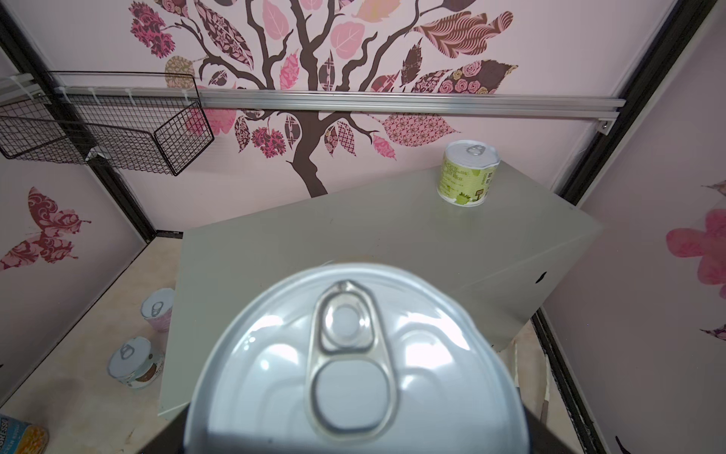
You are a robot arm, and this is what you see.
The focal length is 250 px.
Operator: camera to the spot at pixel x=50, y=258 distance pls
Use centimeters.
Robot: About 62.0 centimeters
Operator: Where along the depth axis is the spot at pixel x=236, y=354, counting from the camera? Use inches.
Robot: About 2.5 inches
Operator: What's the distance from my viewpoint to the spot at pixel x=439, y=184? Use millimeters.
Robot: About 408 millimeters
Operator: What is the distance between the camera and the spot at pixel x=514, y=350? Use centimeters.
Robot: About 54.7 centimeters
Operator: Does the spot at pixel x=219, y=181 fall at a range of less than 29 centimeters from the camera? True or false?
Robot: False
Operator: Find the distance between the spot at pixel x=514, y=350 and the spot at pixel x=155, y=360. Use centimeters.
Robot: About 75.8 centimeters
